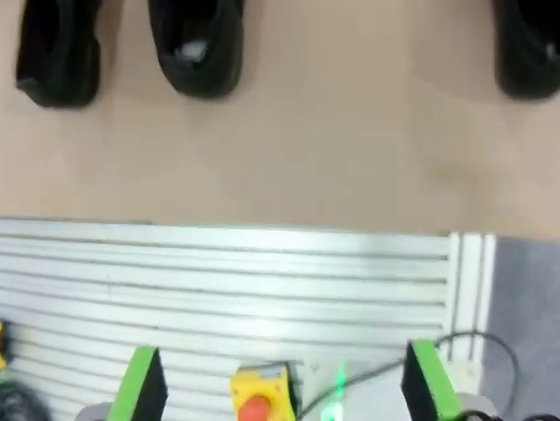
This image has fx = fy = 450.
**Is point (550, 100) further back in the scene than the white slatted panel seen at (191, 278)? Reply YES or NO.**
NO.

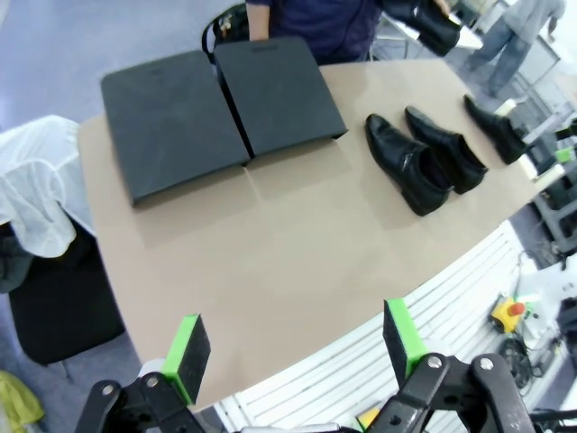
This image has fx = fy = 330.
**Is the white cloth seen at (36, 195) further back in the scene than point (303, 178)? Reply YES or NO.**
YES.

